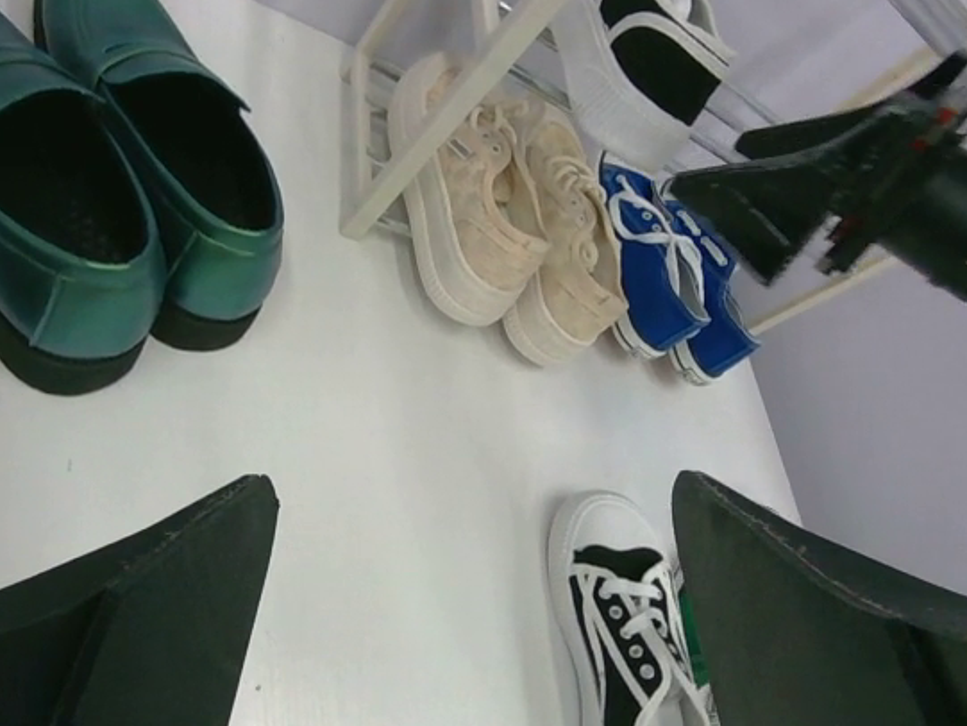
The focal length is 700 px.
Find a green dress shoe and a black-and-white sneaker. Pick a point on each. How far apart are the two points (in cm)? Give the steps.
Green dress shoe: at (6, 168), depth ≈ 34.0 cm
Black-and-white sneaker: at (646, 59), depth ≈ 40.2 cm
Gap in the image plane ≈ 34.1 cm
Depth gap = 40.2 − 34.0 = 6.2 cm
Straight-line distance = √(gap in the image plane² + depth gap²) = √(34.1² + 6.2²) = 34.7 cm
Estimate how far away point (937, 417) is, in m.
0.750
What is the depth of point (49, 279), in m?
0.316
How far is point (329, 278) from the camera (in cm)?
52.3
